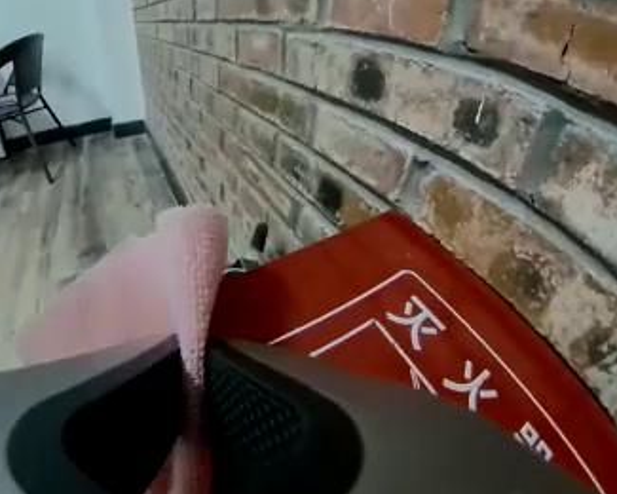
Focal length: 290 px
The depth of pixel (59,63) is 36.1 in.
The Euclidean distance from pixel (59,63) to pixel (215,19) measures 55.7 in.
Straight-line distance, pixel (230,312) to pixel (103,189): 47.5 in.
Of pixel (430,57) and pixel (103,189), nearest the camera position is pixel (430,57).
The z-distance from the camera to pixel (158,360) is 3.1 in.
